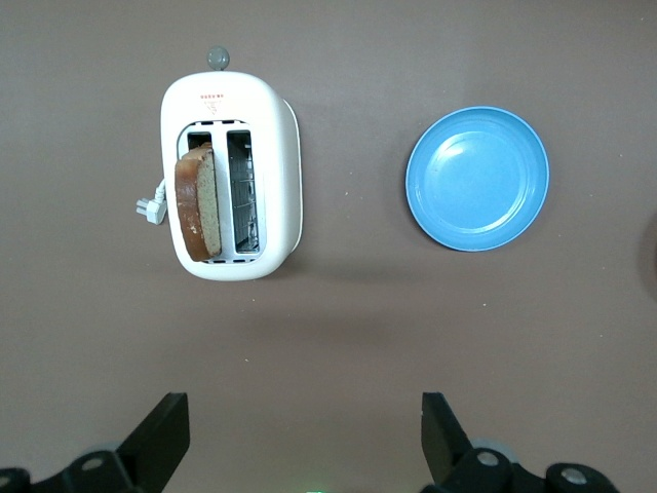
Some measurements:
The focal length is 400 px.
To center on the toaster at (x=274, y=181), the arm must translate left.
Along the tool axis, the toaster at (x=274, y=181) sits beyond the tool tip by 26.6cm.
